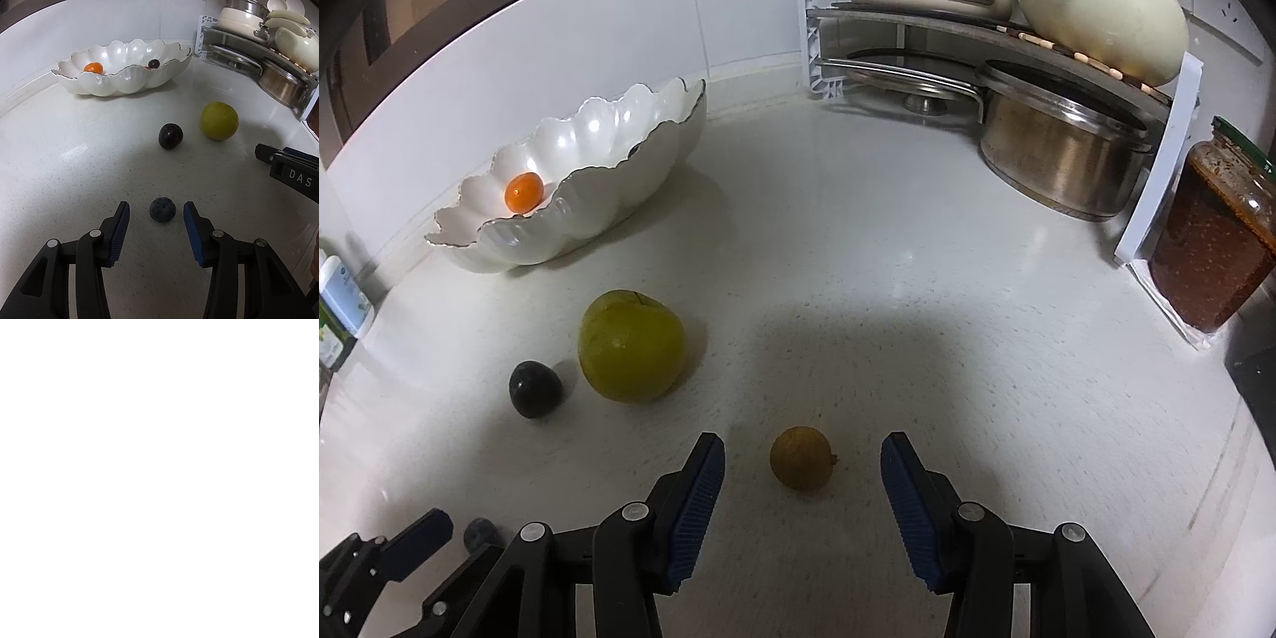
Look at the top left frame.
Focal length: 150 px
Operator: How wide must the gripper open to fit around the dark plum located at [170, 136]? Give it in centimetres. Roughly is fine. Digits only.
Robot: 3
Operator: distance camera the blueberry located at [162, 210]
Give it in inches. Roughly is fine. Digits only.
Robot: 5
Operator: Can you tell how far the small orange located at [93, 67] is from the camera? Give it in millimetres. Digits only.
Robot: 253
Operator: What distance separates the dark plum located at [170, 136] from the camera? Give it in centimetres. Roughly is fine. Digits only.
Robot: 16
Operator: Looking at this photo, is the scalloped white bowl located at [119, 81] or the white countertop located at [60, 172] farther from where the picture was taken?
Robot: scalloped white bowl
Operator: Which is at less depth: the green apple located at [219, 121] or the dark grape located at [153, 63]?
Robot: green apple
